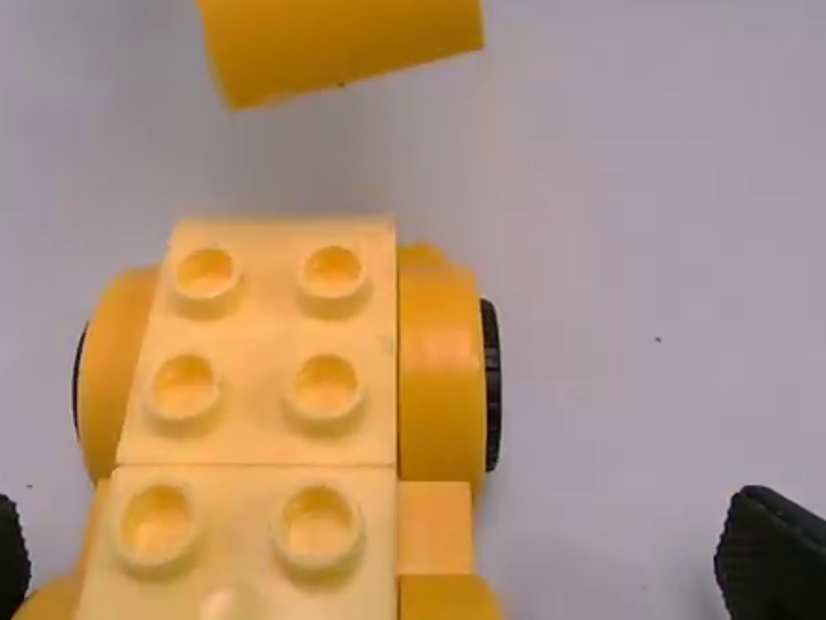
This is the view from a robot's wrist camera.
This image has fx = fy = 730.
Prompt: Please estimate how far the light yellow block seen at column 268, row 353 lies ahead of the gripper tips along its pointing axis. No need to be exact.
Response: 7 millimeters from the fingertips.

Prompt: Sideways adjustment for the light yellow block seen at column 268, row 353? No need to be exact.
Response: 13 millimeters to the left to line up with the light yellow block seen at column 268, row 353.

